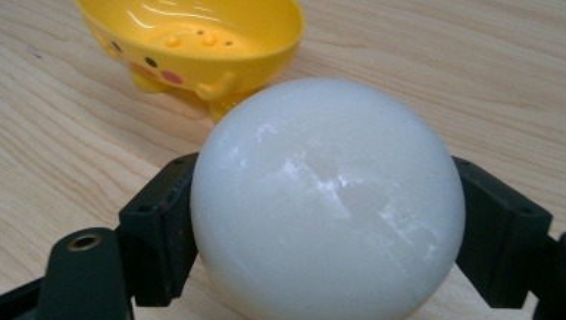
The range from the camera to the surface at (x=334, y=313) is 6.2cm.
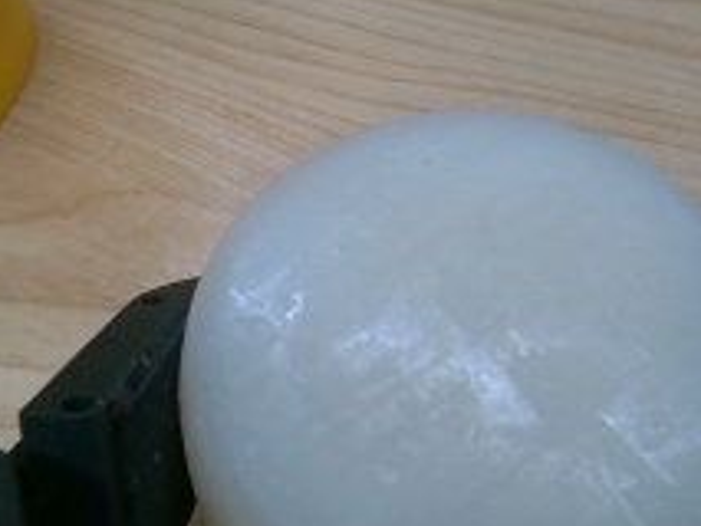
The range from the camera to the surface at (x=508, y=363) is 6.5cm.
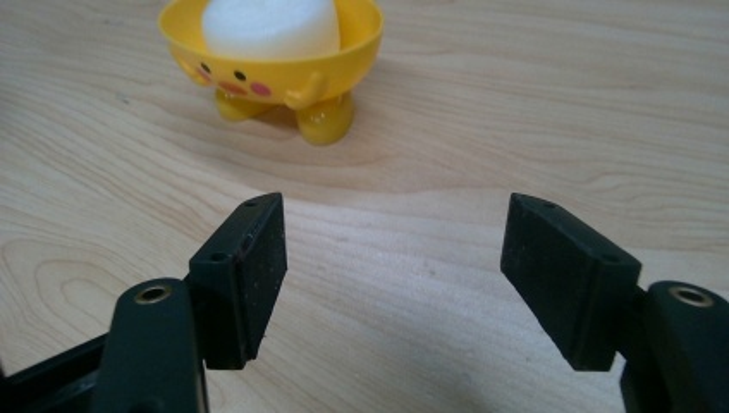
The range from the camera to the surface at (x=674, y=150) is 17.5cm.
